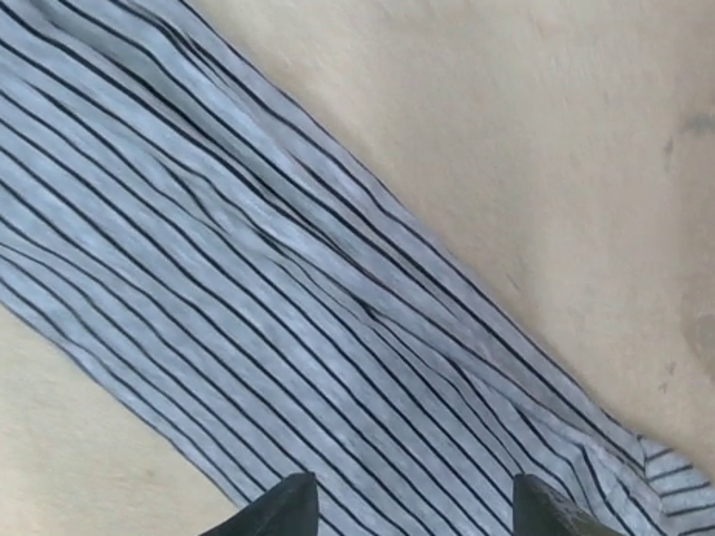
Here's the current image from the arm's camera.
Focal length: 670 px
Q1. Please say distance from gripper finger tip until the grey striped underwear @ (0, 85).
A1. 5.3 inches

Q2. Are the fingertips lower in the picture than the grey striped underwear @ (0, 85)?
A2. yes

